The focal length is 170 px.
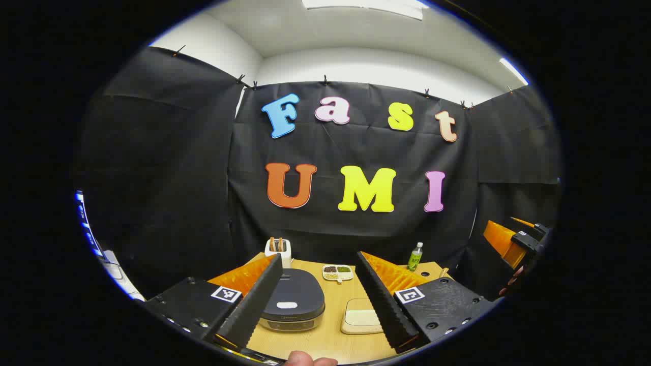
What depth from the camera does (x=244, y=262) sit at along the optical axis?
92.5cm

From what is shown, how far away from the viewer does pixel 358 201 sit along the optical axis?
0.919 meters

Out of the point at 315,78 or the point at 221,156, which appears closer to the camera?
the point at 221,156

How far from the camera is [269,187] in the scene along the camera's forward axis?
3.072 ft

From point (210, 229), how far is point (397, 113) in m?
1.435

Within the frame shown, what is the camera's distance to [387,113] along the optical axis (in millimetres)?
894

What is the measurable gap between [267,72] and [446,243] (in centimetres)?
200.2

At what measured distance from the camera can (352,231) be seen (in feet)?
2.971

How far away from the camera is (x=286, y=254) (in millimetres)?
612

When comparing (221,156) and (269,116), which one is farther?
(269,116)

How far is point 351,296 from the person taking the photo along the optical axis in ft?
1.630

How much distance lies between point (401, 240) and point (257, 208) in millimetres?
906

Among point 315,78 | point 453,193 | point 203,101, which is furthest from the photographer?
point 315,78

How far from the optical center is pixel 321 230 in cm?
91.7

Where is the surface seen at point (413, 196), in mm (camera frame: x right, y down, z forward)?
(533, 79, 861)

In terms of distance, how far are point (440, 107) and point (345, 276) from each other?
1.386m

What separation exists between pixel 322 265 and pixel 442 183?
896mm

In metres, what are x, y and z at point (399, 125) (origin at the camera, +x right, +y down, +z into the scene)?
(0.476, -0.427, 0.886)

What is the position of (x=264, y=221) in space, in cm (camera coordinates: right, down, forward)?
(-36.6, 25.1, 92.2)

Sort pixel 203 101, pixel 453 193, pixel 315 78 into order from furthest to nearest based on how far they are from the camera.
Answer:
pixel 315 78, pixel 453 193, pixel 203 101

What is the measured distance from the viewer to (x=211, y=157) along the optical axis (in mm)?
775

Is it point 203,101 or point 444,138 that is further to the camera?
point 444,138

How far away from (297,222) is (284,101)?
895 millimetres
